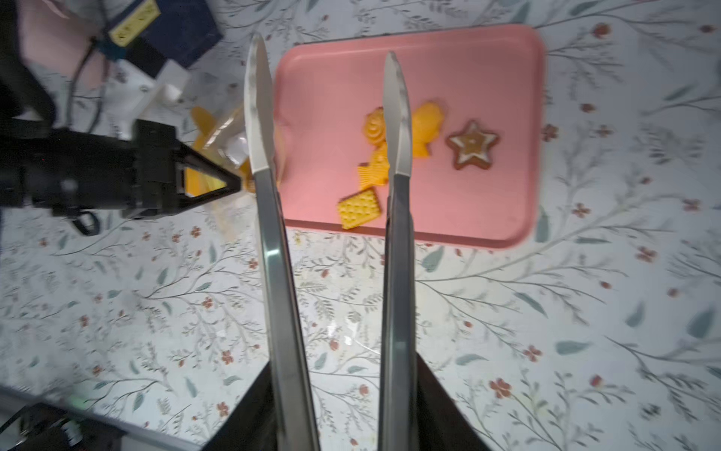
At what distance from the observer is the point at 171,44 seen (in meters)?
0.38

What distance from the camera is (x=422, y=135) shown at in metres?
0.27

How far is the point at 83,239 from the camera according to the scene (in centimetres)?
42.1

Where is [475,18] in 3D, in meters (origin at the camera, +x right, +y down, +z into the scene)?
(0.141, -0.212, 0.282)

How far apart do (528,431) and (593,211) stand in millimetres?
210

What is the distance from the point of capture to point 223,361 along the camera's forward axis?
34.0 cm

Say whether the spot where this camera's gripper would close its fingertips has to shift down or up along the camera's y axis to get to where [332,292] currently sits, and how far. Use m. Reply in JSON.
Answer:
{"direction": "down", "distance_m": 0.030}

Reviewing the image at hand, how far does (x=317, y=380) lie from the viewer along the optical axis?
306 mm

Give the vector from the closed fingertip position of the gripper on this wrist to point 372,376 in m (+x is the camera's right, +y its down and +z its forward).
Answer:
(0.026, 0.114, 0.194)

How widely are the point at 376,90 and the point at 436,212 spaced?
6.03 inches

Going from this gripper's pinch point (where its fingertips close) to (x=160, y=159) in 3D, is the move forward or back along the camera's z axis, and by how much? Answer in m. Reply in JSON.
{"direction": "forward", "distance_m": 0.112}

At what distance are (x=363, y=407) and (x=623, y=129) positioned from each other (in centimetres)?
37.8

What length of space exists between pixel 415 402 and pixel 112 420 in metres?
0.55

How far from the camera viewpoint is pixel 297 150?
1.071ft

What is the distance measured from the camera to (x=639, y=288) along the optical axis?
0.763ft

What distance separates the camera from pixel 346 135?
311 millimetres

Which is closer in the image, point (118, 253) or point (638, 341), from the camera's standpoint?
point (638, 341)

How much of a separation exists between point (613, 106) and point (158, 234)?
1.886 feet

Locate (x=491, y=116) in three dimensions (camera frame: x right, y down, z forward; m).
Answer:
(0.152, -0.105, 0.269)

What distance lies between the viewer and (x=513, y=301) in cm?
25.8

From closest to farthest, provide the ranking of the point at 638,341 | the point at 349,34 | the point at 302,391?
the point at 302,391, the point at 638,341, the point at 349,34

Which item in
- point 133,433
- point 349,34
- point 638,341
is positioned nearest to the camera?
point 638,341

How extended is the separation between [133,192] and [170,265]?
20.7 cm

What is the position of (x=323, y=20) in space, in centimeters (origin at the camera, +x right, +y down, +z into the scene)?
(-3.4, -24.3, 32.9)

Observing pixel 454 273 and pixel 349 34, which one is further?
pixel 349 34

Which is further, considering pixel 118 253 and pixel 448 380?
pixel 118 253

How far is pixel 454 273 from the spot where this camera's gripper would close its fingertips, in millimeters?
211
